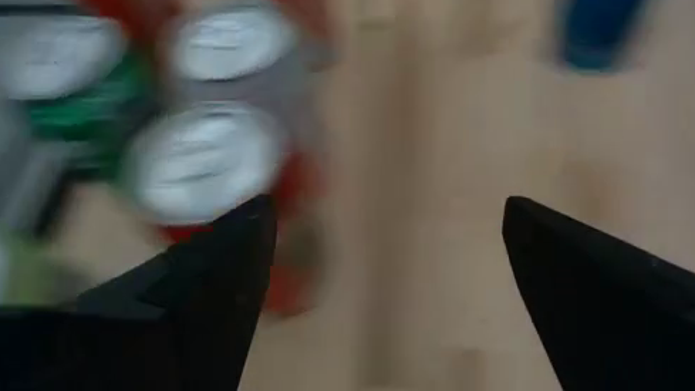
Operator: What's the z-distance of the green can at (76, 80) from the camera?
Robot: The depth is 0.208 m.
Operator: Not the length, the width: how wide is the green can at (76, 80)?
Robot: I'd put it at 0.059 m.
